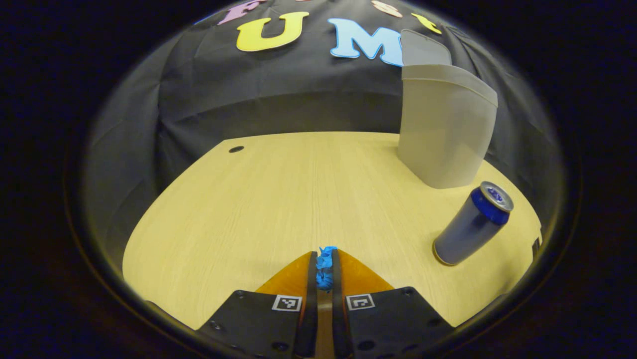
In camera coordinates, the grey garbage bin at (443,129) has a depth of 8.6 in.
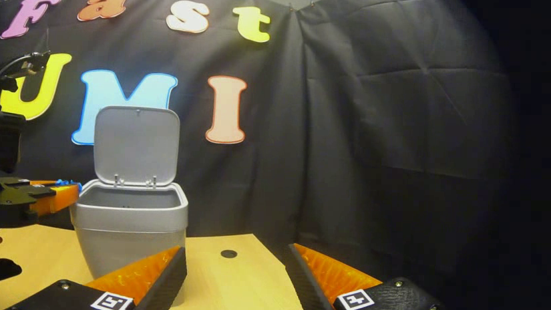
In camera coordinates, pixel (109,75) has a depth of 20.7 in.
